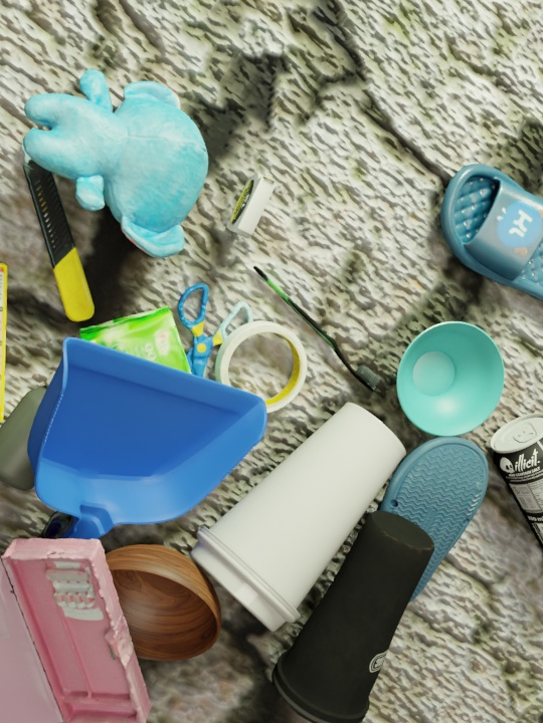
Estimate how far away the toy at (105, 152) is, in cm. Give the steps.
Edges: (29, 98), (188, 215)
Actual size across the line of sight: about 18.1 cm
Size in the image = sqrt((188 - 29)^2 + (215 - 98)^2) = 197 px
Focal length: about 920 px
Depth = focal length * actual size / size in the image = 920 * 18.1 / 197 = 84.5 cm
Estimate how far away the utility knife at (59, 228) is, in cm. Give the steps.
Edges: (27, 153), (78, 322)
Actual size across the line of sight: about 16.8 cm
Size in the image = sqrt((78 - 27)^2 + (322 - 153)^2) = 177 px
Depth = focal length * actual size / size in the image = 920 * 16.8 / 177 = 87.3 cm
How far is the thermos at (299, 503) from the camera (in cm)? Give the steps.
Edges: (386, 425), (229, 592)
Actual size across the line of sight: about 23.2 cm
Size in the image = sqrt((386 - 229)^2 + (592 - 425)^2) = 229 px
Depth = focal length * actual size / size in the image = 920 * 23.2 / 229 = 93.2 cm
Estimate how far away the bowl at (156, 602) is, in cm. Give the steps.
Edges: (148, 544), (185, 659)
Actual size across the line of sight: about 12.1 cm
Size in the image = sqrt((185 - 148)^2 + (659 - 544)^2) = 121 px
Depth = focal length * actual size / size in the image = 920 * 12.1 / 121 = 92.0 cm
